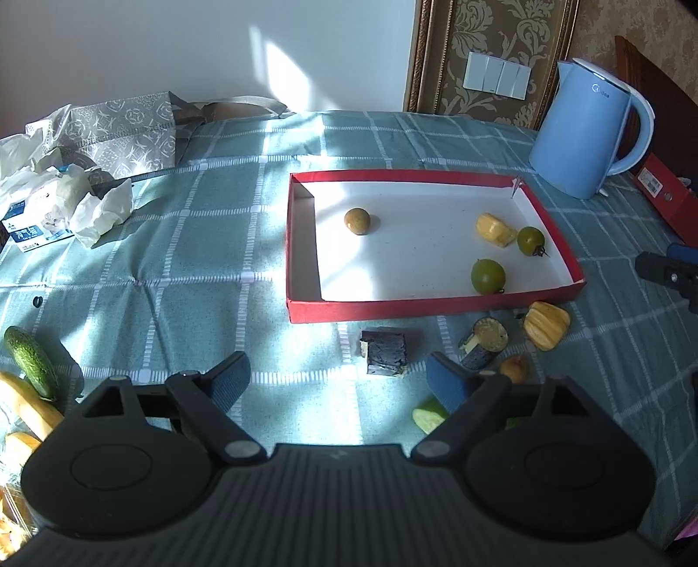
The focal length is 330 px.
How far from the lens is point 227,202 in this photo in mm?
383

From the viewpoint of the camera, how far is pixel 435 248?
1.110ft

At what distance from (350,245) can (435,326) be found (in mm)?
120

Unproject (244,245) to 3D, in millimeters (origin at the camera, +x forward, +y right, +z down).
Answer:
(334, -98, -33)

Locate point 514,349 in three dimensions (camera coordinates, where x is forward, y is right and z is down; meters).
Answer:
(0.267, 0.166, 0.068)

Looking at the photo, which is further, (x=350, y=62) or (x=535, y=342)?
(x=350, y=62)

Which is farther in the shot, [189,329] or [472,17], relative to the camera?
[472,17]

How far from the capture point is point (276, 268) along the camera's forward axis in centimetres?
31.7

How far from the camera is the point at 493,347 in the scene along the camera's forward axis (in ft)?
0.773

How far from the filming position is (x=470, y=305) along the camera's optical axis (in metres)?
0.273

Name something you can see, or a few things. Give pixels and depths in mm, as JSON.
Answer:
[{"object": "small brownish fruit", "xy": [515, 367], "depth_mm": 233}, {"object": "cucumber slice", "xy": [430, 415], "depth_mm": 207}, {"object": "brown round fruit", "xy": [357, 220], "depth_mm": 331}, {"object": "counter", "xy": [188, 262], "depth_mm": 316}, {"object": "dark eggplant chunk", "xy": [385, 358], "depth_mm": 232}, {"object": "red tray", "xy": [301, 244], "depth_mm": 334}]

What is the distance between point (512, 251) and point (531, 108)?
55.5cm

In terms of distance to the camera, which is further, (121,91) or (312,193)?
(121,91)

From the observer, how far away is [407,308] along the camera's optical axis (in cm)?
26.7

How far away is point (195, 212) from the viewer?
368mm

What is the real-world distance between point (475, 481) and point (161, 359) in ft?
0.889

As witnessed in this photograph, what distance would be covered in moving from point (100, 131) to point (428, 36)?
60.0 centimetres

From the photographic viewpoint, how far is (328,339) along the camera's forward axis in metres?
0.271
